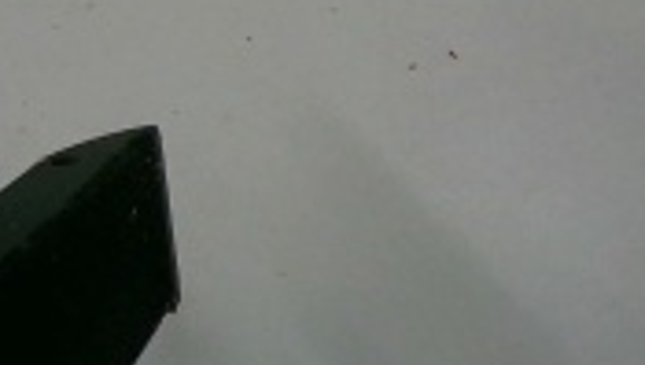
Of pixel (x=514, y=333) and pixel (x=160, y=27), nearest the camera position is pixel (x=514, y=333).
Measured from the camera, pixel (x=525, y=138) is 13.0 centimeters away.
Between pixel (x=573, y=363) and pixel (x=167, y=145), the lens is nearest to pixel (x=573, y=363).
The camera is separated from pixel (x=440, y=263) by 12.4 centimeters.
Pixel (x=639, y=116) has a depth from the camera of 12.8 centimeters.
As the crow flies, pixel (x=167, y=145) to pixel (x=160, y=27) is 2.4 centimeters.
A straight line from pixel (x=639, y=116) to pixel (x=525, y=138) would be 2.0 centimeters long.
